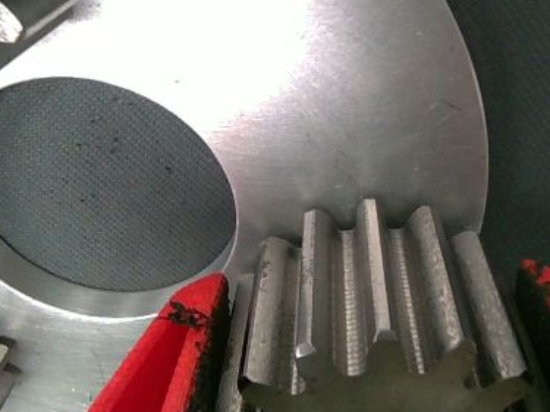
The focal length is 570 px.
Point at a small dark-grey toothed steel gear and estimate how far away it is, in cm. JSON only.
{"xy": [374, 368], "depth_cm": 7.1}
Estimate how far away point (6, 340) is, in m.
0.11
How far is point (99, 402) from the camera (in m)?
0.06
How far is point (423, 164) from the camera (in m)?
0.09
